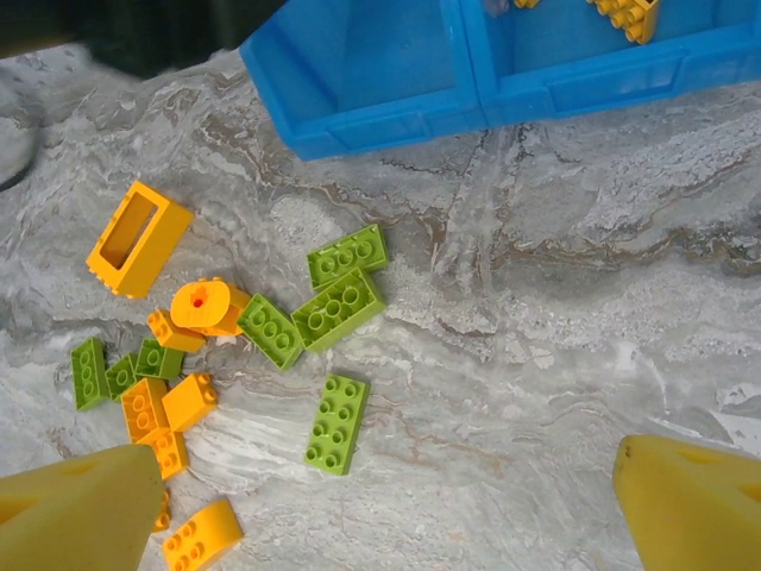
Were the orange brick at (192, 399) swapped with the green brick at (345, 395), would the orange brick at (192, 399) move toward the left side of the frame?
No.

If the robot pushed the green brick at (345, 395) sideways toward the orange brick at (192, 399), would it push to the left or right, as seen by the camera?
Left.

